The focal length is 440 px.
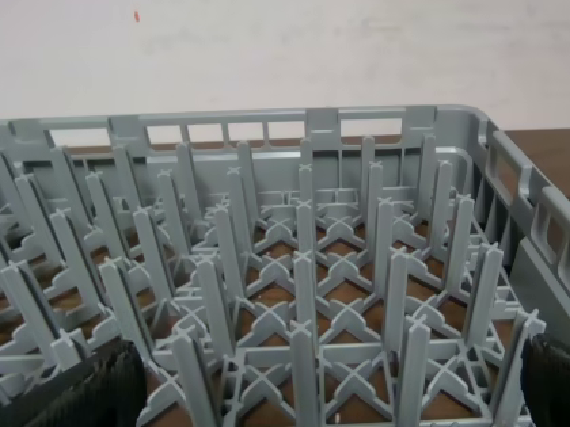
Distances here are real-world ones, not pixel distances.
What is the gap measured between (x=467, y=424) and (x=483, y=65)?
1.525 ft

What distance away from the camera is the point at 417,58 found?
1.785ft

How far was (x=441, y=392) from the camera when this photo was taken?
252 millimetres

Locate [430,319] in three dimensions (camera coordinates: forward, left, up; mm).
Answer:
(292, -99, -72)

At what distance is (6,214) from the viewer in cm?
44.8

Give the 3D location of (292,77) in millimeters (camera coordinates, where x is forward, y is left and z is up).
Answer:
(568, -11, 175)

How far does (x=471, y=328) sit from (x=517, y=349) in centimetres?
5.2

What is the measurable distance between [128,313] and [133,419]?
184 mm

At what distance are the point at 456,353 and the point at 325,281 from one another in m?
0.106

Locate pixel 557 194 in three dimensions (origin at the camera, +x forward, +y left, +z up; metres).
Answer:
(0.258, -0.169, 0.012)

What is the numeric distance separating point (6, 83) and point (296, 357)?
58.2 cm

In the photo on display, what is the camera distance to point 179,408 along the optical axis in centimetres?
26.1

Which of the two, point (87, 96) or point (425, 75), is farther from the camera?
point (87, 96)

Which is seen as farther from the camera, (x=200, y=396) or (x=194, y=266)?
(x=194, y=266)

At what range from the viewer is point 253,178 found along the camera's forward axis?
441 millimetres

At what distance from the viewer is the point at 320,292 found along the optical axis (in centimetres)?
32.9

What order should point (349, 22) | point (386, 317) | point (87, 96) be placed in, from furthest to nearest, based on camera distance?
point (87, 96) > point (349, 22) > point (386, 317)

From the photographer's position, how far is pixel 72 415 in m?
0.074

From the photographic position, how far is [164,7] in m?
0.538

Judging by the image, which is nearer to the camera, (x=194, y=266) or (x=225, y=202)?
(x=194, y=266)

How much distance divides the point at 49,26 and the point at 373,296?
1.686 feet

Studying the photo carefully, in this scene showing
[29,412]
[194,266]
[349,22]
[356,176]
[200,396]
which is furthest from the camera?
[349,22]

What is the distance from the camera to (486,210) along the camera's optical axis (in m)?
0.359
